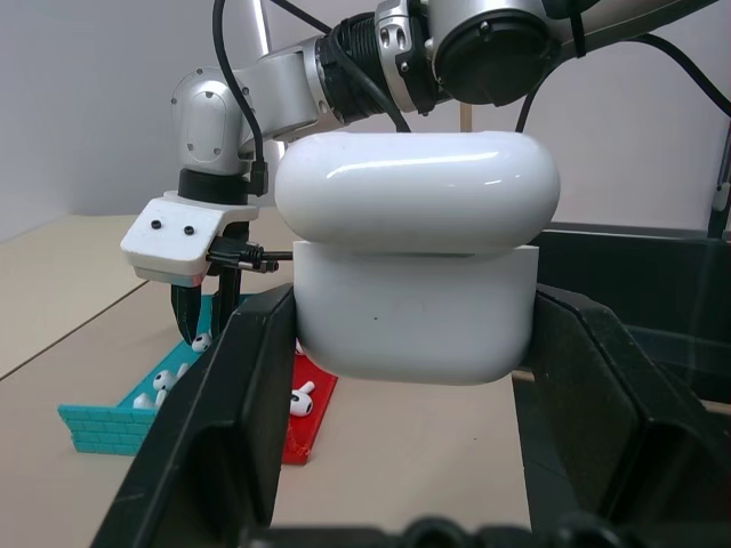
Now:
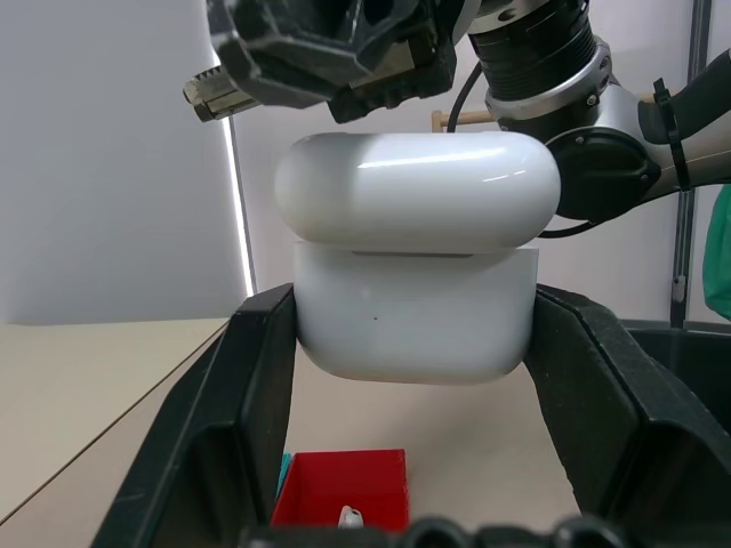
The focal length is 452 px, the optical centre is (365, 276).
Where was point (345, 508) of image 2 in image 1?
hidden
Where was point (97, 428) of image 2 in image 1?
[131, 286]
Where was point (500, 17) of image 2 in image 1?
out of view
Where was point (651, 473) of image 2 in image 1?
on the gripper
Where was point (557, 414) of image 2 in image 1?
on the gripper
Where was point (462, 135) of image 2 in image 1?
on the gripper
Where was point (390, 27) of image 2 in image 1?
on the gripper
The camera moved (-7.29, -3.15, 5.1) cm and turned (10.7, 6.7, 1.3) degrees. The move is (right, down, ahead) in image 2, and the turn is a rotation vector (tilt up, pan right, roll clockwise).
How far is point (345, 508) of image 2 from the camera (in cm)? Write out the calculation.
In image 1: hidden, so can't triangulate
Estimated depth ≈ 26.4 cm
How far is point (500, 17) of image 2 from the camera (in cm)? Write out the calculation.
In image 1: out of view, so can't triangulate
Estimated depth ≈ 20.7 cm
